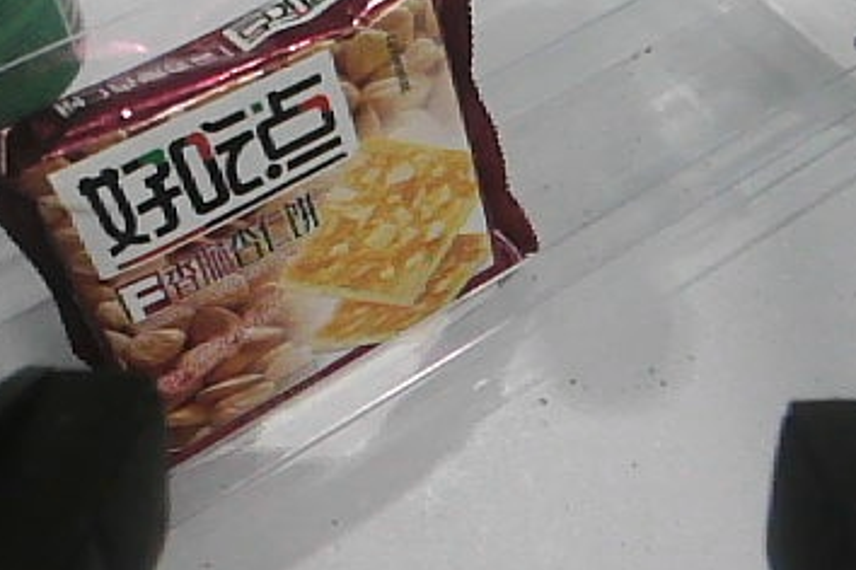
- Please work out how wide the glossy maroon biscuit packet at 257,204 is. Use cm.
- 13.4cm
